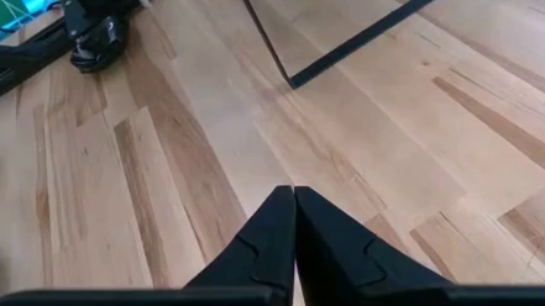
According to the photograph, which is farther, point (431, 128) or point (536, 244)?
point (431, 128)

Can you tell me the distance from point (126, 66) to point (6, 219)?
0.218 meters

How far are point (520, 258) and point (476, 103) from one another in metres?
0.114

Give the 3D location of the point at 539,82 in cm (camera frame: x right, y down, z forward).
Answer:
(18.7, -5.0, 28.3)

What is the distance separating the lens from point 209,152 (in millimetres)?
361

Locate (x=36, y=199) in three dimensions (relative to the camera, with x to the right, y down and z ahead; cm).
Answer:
(-24.8, 4.8, 41.4)

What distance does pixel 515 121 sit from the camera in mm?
274

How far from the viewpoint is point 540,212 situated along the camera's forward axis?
0.240m

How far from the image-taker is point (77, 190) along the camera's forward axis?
0.398 meters

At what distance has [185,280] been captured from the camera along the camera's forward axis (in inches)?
11.78

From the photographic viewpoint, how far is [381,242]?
7.3cm

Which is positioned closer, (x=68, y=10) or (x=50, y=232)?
(x=50, y=232)

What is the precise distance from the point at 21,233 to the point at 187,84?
223 mm

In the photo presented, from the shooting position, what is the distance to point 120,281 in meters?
0.318

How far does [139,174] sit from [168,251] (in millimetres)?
94

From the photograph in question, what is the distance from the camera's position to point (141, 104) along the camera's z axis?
437 mm

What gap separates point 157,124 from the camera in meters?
0.410

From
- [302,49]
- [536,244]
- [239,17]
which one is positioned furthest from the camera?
[239,17]

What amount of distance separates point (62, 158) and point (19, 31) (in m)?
0.401

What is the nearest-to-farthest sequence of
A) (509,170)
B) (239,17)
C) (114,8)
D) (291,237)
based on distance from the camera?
(291,237) → (509,170) → (239,17) → (114,8)

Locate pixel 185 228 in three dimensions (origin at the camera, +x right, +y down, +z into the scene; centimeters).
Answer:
(-7.0, 6.1, 32.4)

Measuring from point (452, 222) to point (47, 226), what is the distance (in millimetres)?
355

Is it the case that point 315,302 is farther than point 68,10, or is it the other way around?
point 68,10
